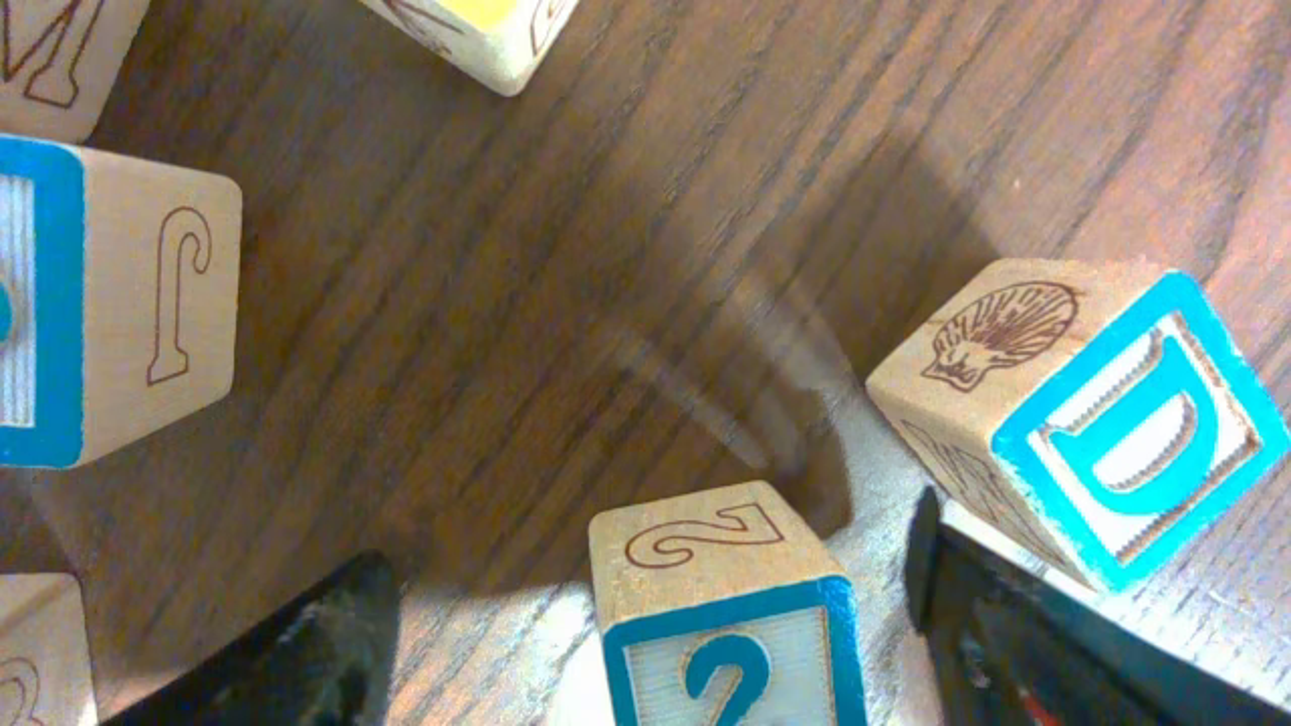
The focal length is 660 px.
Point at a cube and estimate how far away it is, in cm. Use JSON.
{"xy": [118, 224], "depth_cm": 6.4}
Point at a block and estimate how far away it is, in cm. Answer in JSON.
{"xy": [723, 587], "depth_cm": 7.6}
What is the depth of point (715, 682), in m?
0.076
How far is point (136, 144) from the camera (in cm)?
8.6
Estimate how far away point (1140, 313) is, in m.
0.074
